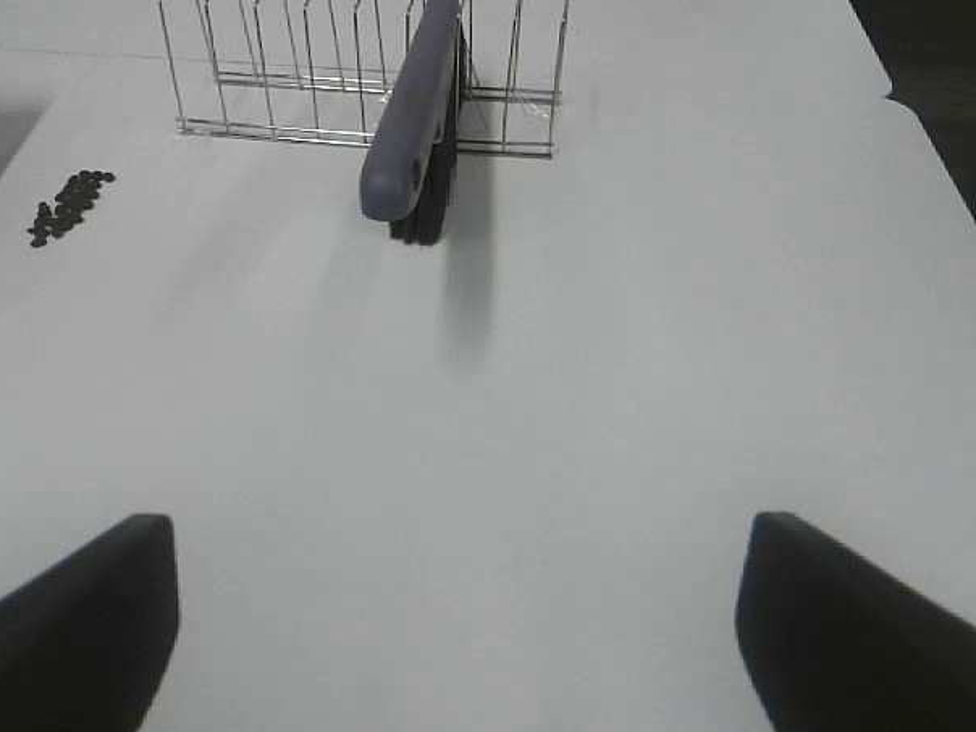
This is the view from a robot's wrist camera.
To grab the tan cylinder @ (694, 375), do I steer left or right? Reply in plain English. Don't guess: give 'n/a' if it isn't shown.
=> n/a
What movement along the gripper's own three axes takes its tips to the brush @ (412, 136)? Give it in centimetres. Reply in plain English. Don't guess: give 'n/a' if it isn't shown.
=> Estimate: 1.7 centimetres to the left, 3.1 centimetres up and 33.5 centimetres forward.
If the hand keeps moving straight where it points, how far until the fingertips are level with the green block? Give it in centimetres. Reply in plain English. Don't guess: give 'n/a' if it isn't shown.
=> n/a
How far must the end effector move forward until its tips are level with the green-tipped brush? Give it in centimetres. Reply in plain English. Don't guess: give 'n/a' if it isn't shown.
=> n/a
